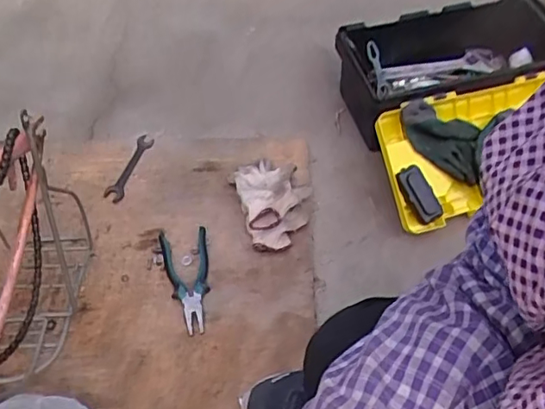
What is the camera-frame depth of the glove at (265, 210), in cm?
105.6
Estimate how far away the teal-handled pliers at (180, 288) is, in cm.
97.4
